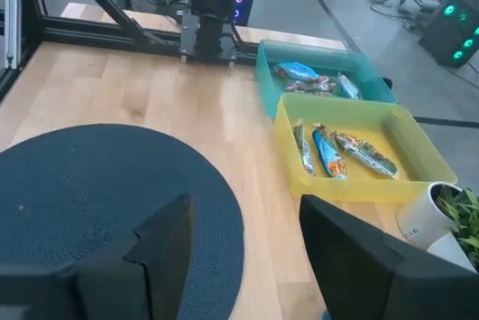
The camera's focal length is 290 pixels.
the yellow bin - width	27.2 cm
